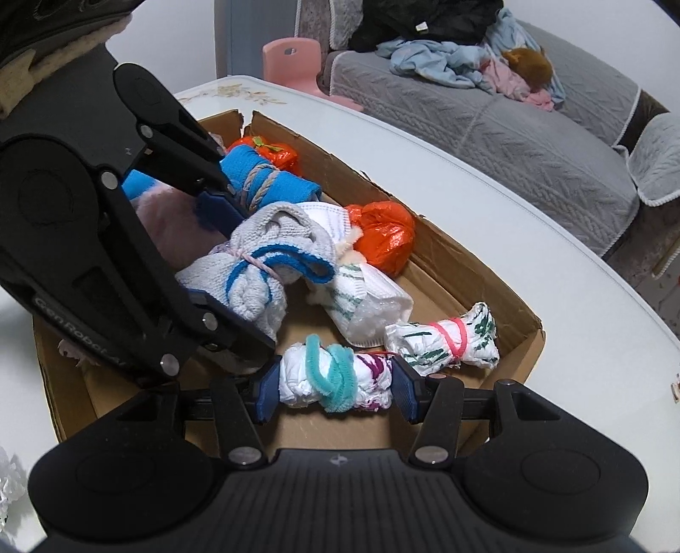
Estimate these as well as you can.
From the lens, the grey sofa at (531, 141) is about 0.632 m away.
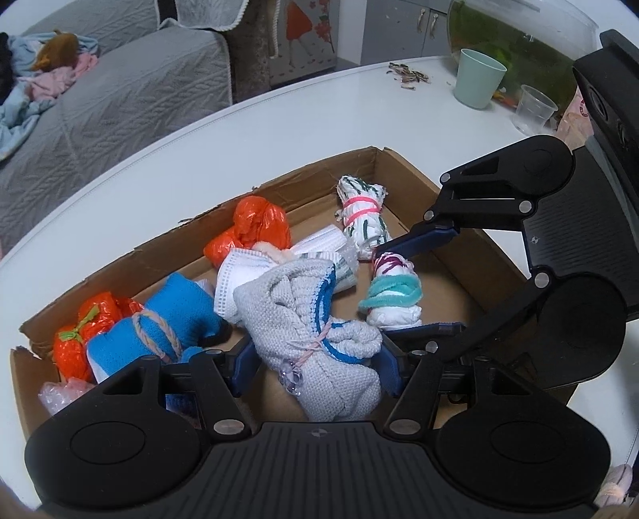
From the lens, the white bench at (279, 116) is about 0.309 m away.
